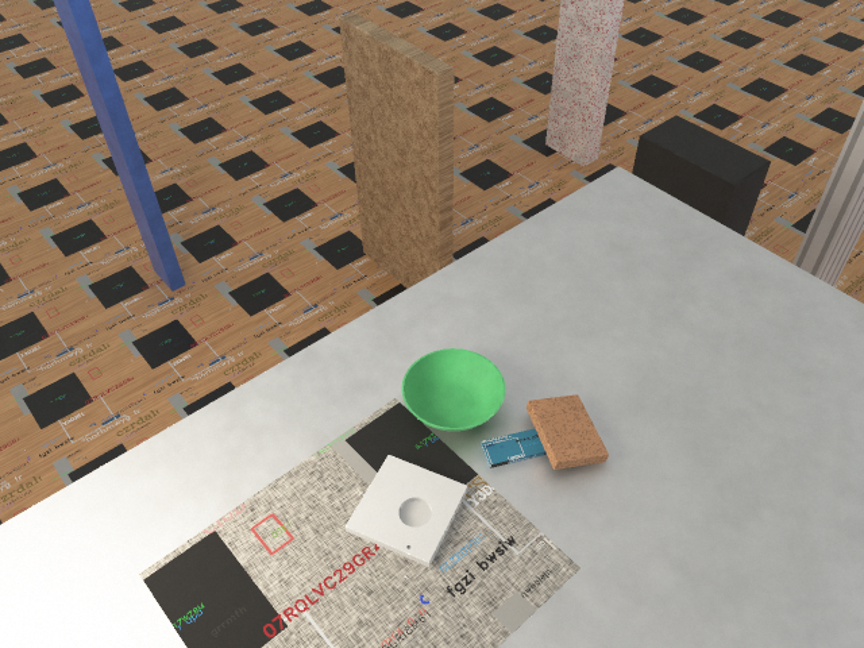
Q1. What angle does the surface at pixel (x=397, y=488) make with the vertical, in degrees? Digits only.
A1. 90

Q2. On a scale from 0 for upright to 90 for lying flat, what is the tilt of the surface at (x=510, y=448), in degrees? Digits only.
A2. 90

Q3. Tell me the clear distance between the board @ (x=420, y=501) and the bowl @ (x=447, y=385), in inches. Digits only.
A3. 2.3

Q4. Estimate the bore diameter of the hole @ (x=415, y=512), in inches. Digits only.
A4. 1.7

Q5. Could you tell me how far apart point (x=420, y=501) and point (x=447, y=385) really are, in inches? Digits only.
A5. 8.0

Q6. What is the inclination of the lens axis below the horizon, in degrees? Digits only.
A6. 46

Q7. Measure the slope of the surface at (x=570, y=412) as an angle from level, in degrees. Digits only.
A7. 9

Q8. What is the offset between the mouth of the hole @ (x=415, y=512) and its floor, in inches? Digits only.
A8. 0.4

